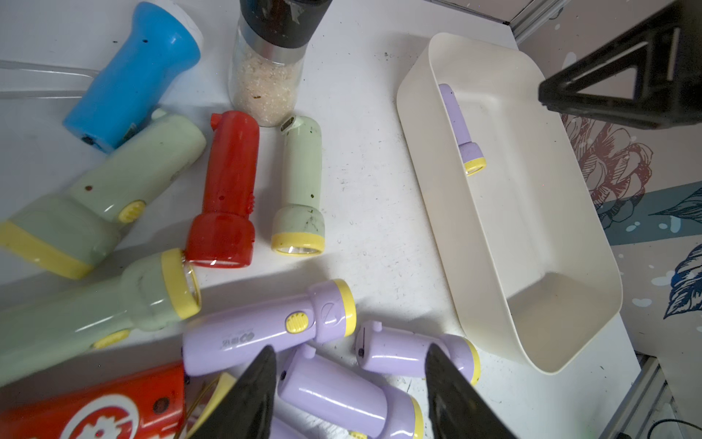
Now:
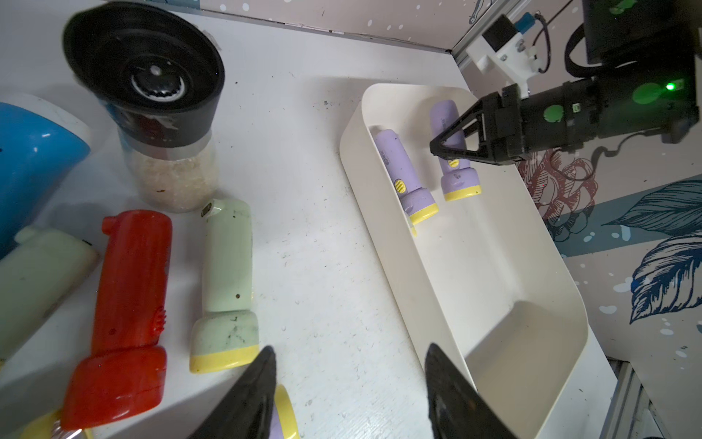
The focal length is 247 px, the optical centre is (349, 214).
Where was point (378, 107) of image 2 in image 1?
[440, 57]
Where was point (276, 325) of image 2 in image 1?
[333, 237]
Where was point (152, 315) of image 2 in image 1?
[246, 195]
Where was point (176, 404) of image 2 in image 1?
[256, 277]
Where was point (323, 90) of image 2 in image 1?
[384, 43]
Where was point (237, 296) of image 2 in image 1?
[311, 196]
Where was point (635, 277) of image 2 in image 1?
[678, 271]
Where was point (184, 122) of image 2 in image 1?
[305, 18]
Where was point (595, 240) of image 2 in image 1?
[638, 230]
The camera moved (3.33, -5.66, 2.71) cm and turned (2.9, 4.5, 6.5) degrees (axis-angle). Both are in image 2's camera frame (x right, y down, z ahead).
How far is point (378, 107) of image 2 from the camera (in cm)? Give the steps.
Same point in image 1: (440, 57)
Lens distortion: small, but non-square pixels can throw off triangulation
Depth ≈ 32.1 cm
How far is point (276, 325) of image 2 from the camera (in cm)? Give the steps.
Same point in image 1: (333, 237)
Lens distortion: small, but non-square pixels can throw off triangulation
Depth ≈ 22.4 cm
